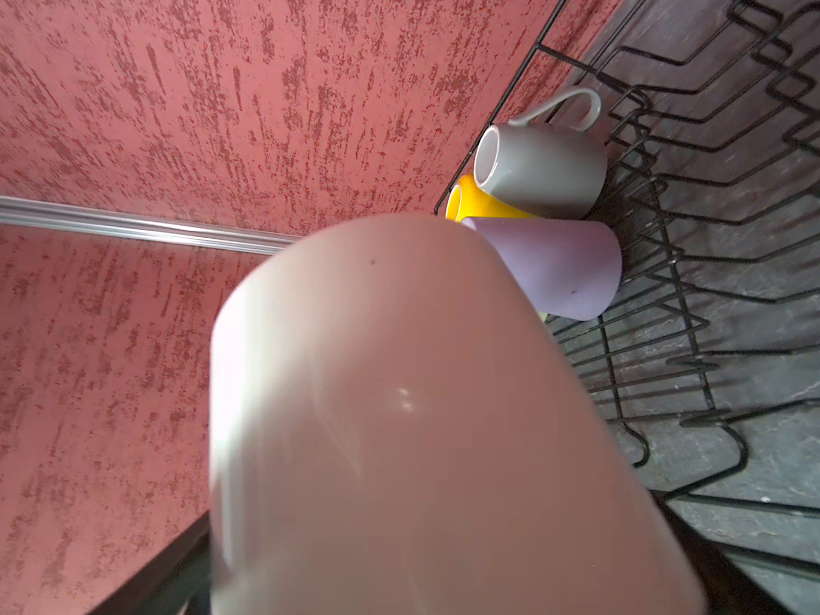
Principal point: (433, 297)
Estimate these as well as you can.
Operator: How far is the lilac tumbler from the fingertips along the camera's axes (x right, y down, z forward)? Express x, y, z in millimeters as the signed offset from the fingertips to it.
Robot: [107, -79, 200]
